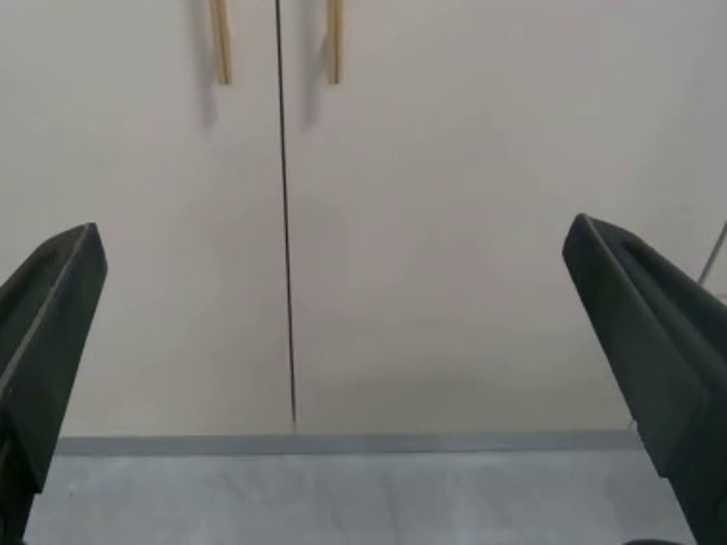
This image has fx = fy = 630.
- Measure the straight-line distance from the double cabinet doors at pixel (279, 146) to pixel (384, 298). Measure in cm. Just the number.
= 19.9
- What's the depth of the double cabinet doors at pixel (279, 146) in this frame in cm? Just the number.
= 52.2
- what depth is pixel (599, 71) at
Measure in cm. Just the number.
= 51.2
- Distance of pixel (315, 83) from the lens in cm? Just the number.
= 49.2
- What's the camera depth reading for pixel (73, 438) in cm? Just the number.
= 79.9
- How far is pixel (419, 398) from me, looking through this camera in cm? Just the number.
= 74.0
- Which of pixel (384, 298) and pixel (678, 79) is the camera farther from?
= pixel (384, 298)
